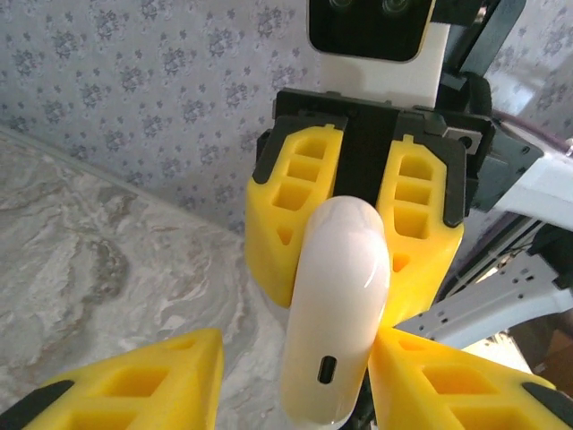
closer to camera: the spot at pixel (113, 92) or the spot at pixel (221, 217)?
Answer: spot at pixel (113, 92)
Can you tell me which is farther away, the spot at pixel (96, 270) or the spot at pixel (330, 152)?
Answer: spot at pixel (96, 270)
camera distance: the spot at pixel (124, 313) less than the spot at pixel (315, 171)?
Answer: nope
What's the range from the camera to the spot at pixel (54, 321) (inches)?
Answer: 16.2
